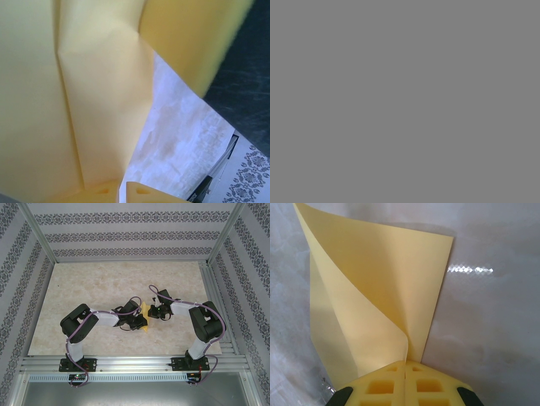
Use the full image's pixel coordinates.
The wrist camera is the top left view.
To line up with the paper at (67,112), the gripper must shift left.
